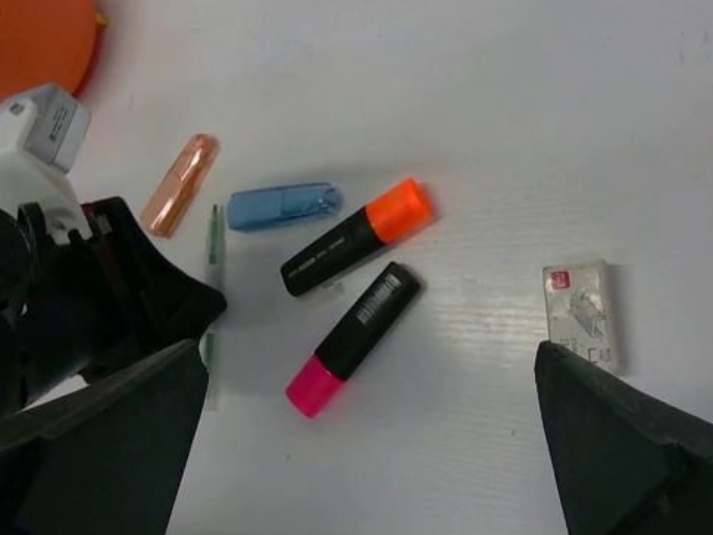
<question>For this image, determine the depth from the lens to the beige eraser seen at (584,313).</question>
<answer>About 26.5cm.</answer>
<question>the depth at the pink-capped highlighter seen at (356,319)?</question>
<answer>It's roughly 33.3cm from the lens.</answer>
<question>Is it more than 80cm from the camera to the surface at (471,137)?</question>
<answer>no</answer>
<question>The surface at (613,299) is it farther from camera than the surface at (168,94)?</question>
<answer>no</answer>
